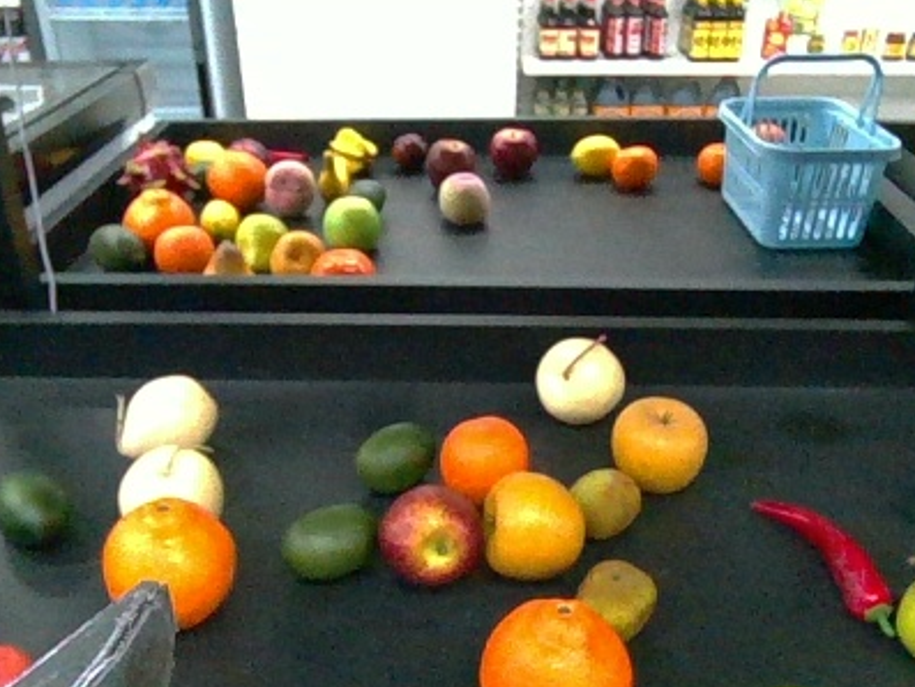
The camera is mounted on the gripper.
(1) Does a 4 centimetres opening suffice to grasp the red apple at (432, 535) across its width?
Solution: No
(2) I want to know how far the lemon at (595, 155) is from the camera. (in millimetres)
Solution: 1725 millimetres.
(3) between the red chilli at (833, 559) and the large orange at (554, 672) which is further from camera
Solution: The red chilli is more distant.
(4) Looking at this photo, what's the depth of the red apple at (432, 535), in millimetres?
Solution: Around 713 millimetres.
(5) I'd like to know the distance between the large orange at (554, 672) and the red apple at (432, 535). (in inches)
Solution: Just about 7 inches.
